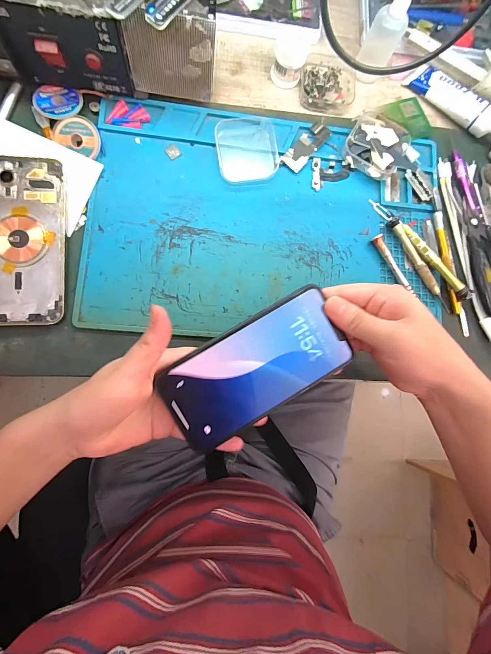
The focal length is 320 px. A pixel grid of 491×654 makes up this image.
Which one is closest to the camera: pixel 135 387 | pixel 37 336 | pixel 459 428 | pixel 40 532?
pixel 135 387

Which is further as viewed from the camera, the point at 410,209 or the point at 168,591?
the point at 410,209

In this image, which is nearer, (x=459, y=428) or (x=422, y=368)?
(x=422, y=368)

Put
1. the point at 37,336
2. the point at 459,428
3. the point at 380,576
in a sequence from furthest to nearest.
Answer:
the point at 380,576 → the point at 37,336 → the point at 459,428

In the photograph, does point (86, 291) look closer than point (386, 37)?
Yes

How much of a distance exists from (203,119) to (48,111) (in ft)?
0.497

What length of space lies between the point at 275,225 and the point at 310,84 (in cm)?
16.9

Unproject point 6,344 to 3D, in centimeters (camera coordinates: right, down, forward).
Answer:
(-22.0, 1.6, 29.4)

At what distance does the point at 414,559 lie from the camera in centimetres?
102.3

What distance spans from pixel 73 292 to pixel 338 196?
294 mm

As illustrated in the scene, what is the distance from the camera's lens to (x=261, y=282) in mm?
331

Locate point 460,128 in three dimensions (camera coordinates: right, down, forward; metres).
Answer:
(0.258, -0.239, 0.383)

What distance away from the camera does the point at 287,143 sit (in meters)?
0.351

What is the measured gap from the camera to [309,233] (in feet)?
1.132

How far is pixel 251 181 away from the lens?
342mm

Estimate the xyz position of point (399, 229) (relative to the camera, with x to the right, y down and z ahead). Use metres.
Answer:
(0.167, -0.106, 0.346)

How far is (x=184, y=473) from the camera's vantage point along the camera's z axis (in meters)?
0.478

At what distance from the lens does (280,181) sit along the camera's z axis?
0.346 meters

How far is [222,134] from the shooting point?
13.14 inches

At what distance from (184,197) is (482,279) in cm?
33.5

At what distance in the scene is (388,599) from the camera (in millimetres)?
987

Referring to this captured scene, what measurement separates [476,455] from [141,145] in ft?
1.416

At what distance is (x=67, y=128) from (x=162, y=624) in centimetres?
44.0
